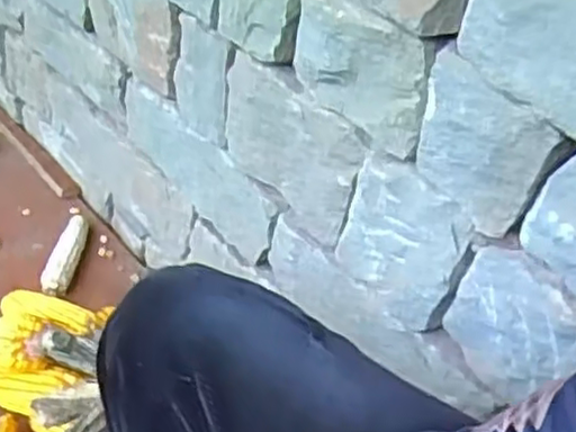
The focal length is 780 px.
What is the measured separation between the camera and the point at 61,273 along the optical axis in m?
1.036

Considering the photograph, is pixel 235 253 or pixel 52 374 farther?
pixel 235 253

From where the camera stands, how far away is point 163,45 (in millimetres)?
838

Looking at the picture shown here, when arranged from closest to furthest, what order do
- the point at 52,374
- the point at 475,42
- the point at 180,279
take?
the point at 180,279 < the point at 475,42 < the point at 52,374

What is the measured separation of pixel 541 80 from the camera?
1.716 feet

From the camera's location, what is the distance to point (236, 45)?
742 millimetres

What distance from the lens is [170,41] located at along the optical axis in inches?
32.62

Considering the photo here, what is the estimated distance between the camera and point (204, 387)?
15.16 inches

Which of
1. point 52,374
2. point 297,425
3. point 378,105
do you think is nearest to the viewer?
point 297,425

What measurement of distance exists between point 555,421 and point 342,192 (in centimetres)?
40.2

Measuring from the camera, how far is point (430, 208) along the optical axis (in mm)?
649

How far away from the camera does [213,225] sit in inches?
36.91

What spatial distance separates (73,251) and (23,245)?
105 millimetres

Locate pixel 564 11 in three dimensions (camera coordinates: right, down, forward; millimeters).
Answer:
(164, -122, 488)

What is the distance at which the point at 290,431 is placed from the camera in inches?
15.04

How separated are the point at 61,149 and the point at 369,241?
2.117 ft

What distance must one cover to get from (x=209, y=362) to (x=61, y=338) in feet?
1.469

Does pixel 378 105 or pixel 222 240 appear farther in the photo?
pixel 222 240

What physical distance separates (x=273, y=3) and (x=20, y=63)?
625 millimetres

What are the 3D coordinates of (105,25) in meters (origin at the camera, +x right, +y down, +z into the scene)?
(-0.217, -0.227, 0.922)

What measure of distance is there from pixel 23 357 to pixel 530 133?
53.9cm

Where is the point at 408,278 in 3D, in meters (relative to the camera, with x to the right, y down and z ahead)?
(0.106, 0.055, 0.701)
